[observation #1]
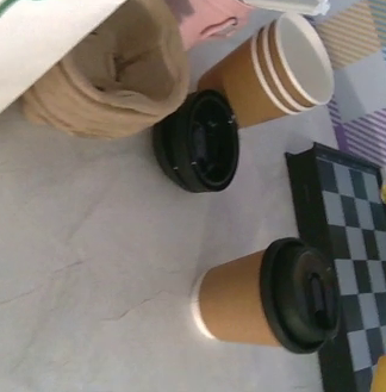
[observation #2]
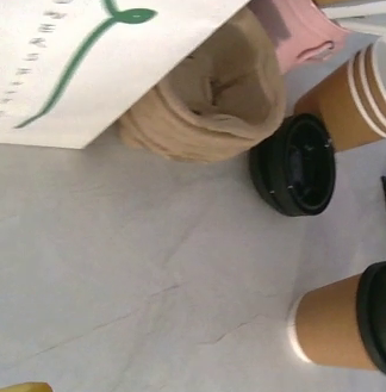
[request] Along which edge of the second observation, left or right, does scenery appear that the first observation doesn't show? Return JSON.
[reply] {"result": "left"}
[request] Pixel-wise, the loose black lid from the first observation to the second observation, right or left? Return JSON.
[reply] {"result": "right"}
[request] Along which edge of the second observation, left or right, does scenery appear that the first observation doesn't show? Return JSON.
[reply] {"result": "left"}
